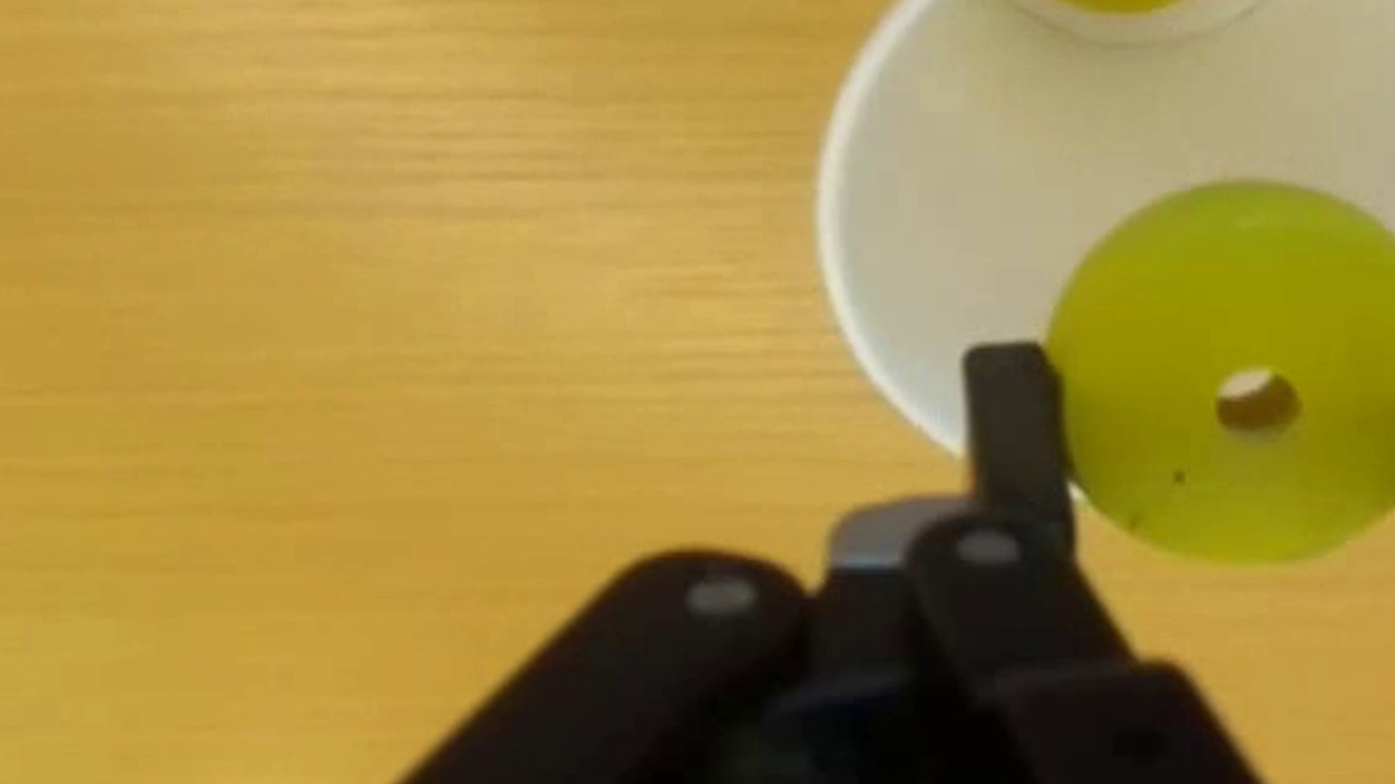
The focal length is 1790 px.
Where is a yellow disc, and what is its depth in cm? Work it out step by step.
Location: (1247, 327)
Opposite edges: (1214, 187), (1296, 555)
Span in pixels = √((1296 - 1214)² + (555 - 187)²) = 377 px
Physical span ≈ 3.5 cm
Distance from the camera = focal length × physical span / span in pixels = 1790 × 3.5 / 377 = 16.6 cm
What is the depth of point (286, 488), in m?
0.387
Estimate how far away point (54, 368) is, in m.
0.371
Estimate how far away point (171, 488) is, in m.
0.389
